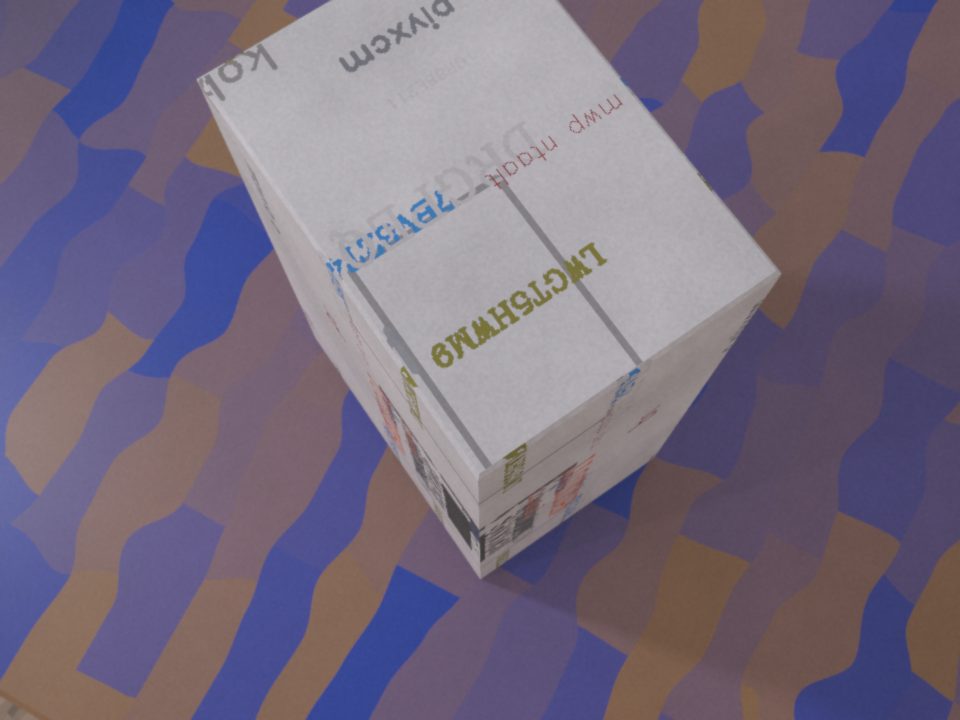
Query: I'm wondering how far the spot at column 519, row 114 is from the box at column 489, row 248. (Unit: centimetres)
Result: Around 2.6 cm.
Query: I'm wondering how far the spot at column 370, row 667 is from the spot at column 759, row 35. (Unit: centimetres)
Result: Around 24.2 cm.
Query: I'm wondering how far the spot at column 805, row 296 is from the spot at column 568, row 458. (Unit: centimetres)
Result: Around 16.1 cm.
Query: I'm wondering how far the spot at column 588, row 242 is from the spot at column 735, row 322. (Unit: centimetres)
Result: Around 3.5 cm.
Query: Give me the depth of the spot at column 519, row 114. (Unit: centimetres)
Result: Approximately 20.6 cm.
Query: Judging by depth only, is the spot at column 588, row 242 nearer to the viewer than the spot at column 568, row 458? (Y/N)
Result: Y
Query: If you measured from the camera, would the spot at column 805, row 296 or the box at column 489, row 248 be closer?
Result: Pretty sure it's the box at column 489, row 248.
